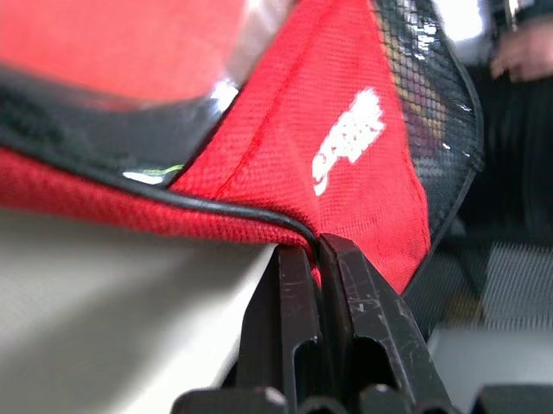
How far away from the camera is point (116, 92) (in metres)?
0.080

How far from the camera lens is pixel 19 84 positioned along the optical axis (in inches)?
2.84

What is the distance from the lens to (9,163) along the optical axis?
0.215ft

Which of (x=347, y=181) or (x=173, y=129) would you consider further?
(x=347, y=181)

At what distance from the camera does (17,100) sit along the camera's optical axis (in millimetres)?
72

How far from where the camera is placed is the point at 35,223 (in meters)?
0.080

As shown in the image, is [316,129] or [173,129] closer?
[173,129]

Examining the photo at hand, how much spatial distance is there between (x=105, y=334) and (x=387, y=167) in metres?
0.127

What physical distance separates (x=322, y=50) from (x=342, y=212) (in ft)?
0.191

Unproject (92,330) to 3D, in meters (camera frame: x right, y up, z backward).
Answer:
(-0.048, -0.032, -0.088)

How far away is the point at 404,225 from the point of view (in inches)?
6.96

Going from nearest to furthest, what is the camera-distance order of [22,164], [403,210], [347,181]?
[22,164] < [347,181] < [403,210]

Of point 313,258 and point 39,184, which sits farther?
point 313,258

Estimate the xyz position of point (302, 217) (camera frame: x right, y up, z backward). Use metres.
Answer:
(0.007, -0.002, -0.092)

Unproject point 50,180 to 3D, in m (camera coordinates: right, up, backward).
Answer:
(-0.046, 0.006, -0.068)

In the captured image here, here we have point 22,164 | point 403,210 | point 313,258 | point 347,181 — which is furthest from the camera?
point 403,210

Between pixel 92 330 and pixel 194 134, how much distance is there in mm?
58

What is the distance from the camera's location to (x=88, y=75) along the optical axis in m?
0.080

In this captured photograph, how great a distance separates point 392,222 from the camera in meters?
0.166

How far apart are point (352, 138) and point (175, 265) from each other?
81mm

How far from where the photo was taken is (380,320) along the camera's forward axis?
0.208 ft

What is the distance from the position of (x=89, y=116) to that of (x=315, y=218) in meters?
0.063

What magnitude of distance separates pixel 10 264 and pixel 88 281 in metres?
0.017
